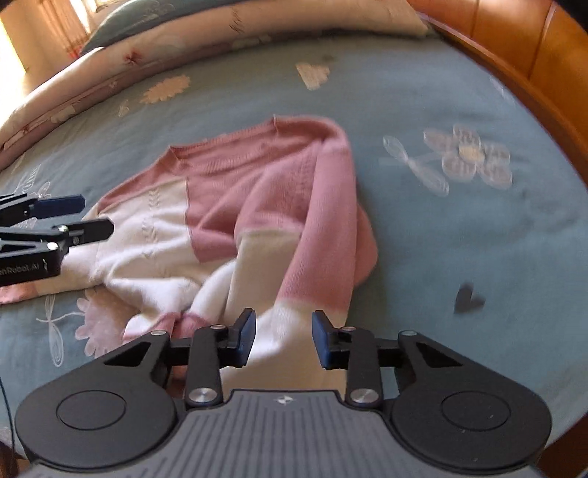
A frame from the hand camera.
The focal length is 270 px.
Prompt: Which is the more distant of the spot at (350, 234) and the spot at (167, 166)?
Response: The spot at (167, 166)

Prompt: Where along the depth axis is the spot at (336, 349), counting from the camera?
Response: Roughly 8.8 centimetres

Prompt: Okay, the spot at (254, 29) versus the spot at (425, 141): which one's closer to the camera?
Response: The spot at (425, 141)

